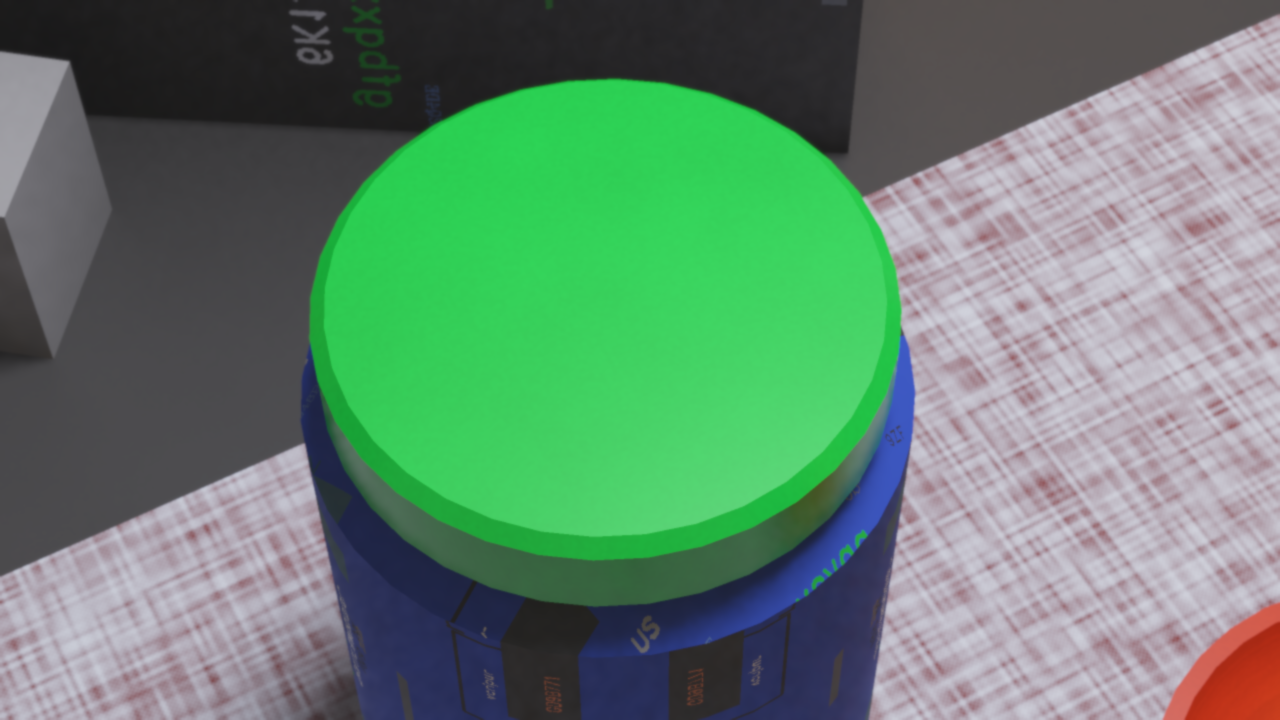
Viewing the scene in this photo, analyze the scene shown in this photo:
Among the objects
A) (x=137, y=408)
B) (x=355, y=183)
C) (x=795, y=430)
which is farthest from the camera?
(x=355, y=183)

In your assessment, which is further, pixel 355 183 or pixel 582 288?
pixel 355 183

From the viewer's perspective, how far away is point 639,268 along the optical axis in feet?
1.031

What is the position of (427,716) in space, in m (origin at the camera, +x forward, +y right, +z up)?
(0.337, -0.029, -0.048)

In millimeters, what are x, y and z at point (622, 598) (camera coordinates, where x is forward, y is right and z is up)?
(300, -2, -29)

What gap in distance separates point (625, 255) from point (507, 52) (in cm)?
15.1

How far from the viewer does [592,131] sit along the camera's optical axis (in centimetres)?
32.7

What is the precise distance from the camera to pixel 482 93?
468mm

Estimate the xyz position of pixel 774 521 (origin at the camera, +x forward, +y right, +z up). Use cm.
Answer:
(29.7, 1.6, -1.9)

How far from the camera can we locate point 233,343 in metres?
0.452

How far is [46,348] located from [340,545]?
14.5 cm

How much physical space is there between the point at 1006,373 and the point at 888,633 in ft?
0.188

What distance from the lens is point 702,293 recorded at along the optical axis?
0.312 metres

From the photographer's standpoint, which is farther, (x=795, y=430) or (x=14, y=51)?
(x=14, y=51)

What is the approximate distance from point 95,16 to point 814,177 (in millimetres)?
186

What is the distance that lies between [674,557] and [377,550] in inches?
1.62

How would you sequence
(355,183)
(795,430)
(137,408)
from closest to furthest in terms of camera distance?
1. (795,430)
2. (137,408)
3. (355,183)

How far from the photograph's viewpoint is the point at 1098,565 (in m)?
0.423

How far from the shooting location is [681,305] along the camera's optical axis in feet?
1.020

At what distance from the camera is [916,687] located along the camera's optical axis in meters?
0.410

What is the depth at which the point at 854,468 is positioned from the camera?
0.306 metres

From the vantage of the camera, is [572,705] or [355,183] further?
[355,183]
